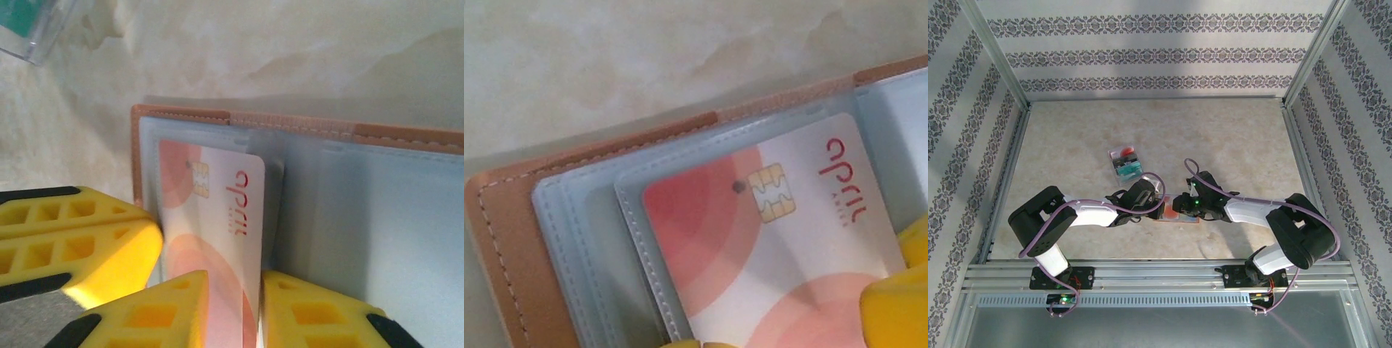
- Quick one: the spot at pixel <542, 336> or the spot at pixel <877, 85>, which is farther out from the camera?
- The spot at pixel <877, 85>
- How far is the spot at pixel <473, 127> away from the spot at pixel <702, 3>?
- Approximately 6.5 centimeters
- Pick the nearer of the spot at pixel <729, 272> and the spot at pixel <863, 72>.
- The spot at pixel <729, 272>
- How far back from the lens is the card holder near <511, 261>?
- Approximately 9.1 centimeters
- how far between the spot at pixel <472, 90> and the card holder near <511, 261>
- Approximately 3.6 centimeters
